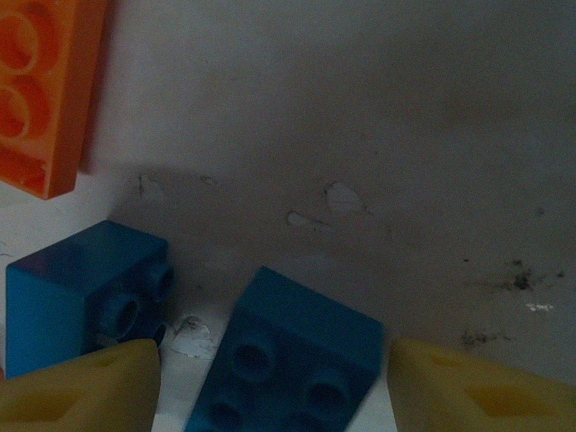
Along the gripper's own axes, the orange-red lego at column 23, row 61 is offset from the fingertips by 5.7 cm to the left, 6.0 cm up and 3.1 cm forward.
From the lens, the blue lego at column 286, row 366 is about 8.4 cm away.
